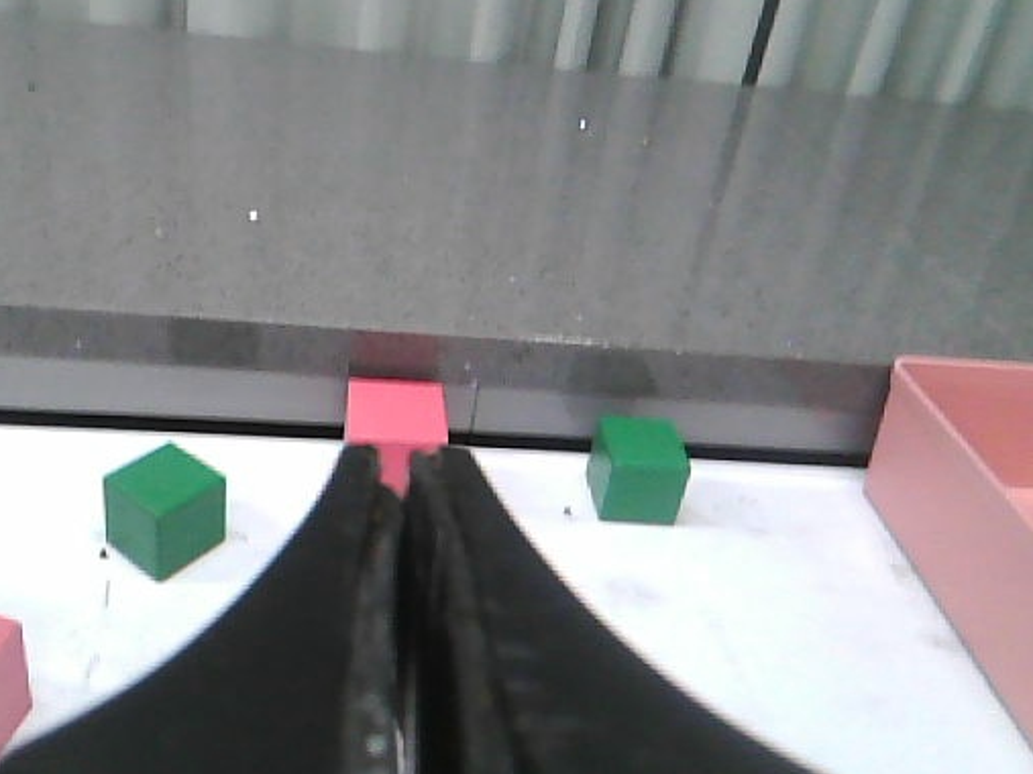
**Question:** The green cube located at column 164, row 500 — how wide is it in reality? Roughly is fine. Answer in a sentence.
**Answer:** The green cube located at column 164, row 500 is approximately 7 centimeters in width.

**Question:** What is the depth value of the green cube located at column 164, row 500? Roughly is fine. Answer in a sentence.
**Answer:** Looking through the camera, the green cube located at column 164, row 500 is about 53 centimeters away.

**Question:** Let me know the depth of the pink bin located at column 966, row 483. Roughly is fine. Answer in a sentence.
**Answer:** From where the picture was taken, the pink bin located at column 966, row 483 is about 56 centimeters away.

